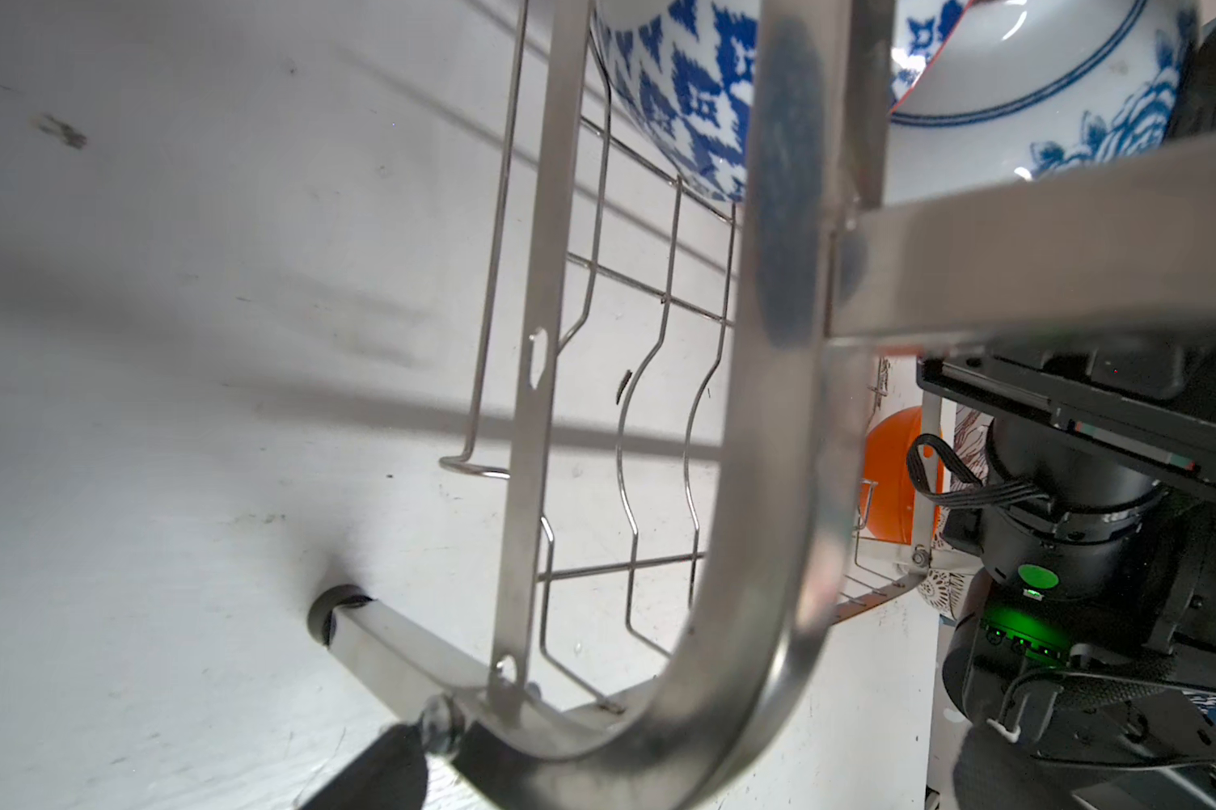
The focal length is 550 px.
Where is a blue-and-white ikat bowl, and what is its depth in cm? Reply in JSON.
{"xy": [670, 71], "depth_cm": 12.6}
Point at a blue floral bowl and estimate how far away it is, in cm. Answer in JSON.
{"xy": [1049, 71], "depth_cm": 11.7}
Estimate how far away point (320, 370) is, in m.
0.15
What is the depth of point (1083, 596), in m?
0.23
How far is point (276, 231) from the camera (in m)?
0.14
